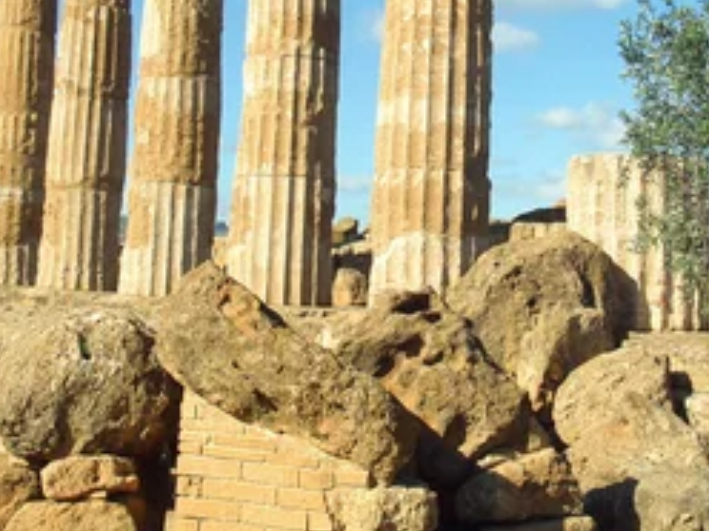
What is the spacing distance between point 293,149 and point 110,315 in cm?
599

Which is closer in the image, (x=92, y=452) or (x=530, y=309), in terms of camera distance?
(x=92, y=452)

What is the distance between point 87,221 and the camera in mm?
19105

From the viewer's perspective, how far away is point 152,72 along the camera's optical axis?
17475mm

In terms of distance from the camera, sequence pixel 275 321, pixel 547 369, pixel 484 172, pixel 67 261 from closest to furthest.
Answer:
pixel 275 321 < pixel 547 369 < pixel 484 172 < pixel 67 261

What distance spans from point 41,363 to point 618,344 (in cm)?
569

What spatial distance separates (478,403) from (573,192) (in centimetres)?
554

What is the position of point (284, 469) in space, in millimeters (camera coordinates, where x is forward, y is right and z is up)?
(8232, -393, -1167)

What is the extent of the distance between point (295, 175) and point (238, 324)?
710 cm

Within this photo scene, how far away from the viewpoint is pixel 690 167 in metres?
12.1

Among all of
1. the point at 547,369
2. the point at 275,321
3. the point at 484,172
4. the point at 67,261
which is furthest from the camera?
the point at 67,261

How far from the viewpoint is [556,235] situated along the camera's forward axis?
1284 cm

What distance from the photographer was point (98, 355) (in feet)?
30.5

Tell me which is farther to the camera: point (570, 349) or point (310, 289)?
point (310, 289)

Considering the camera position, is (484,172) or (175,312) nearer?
(175,312)

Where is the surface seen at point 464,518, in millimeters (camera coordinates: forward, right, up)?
(8894, 697, -1579)

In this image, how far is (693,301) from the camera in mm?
13271

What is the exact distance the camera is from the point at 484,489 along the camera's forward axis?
345 inches

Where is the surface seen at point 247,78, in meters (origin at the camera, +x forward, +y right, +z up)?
(15.74, -1.20, 2.11)

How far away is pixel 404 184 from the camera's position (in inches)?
554

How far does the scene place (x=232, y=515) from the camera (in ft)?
27.5

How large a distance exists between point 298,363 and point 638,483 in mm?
2869

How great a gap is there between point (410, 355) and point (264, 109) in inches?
262
